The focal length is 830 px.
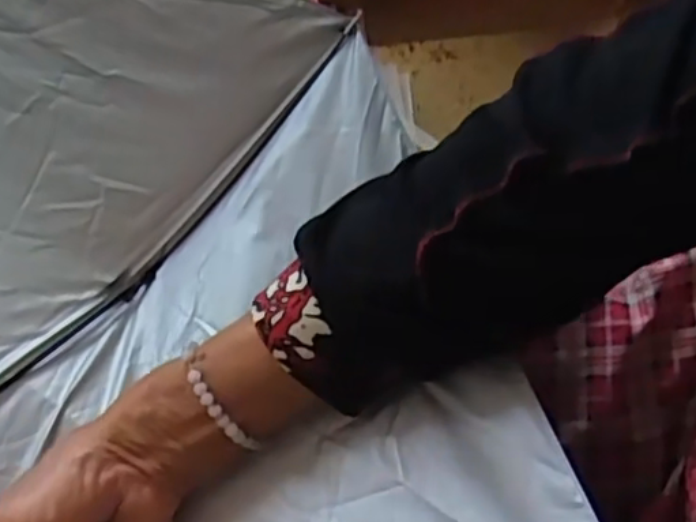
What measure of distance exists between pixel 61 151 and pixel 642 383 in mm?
341

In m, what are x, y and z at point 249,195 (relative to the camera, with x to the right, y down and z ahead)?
(-0.054, -0.036, 0.456)

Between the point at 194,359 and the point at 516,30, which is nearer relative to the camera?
the point at 194,359

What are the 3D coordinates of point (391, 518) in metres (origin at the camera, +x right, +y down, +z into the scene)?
(0.020, 0.120, 0.384)

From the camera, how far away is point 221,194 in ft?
1.54

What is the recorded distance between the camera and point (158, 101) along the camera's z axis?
1.512 ft

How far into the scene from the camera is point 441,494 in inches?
14.96

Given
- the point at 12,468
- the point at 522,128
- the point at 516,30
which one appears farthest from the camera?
the point at 516,30

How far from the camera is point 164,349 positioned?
17.80 inches

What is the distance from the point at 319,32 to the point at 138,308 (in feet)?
0.60

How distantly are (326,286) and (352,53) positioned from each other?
0.14 metres

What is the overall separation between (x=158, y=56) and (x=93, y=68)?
3.8 cm

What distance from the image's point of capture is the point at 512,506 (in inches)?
14.48

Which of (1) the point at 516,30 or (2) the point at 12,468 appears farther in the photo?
(1) the point at 516,30

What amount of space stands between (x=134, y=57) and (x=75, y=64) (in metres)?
0.03

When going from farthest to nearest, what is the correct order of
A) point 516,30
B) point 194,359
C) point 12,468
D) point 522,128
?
point 516,30
point 12,468
point 194,359
point 522,128

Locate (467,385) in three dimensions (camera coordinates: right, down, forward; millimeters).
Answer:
(57, 59, 396)

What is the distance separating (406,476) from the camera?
389mm

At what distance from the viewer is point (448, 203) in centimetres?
34.8

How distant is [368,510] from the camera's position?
0.39m

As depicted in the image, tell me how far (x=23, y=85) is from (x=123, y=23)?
68mm

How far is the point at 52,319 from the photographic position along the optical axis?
46.3 centimetres

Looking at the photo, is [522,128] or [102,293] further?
[102,293]
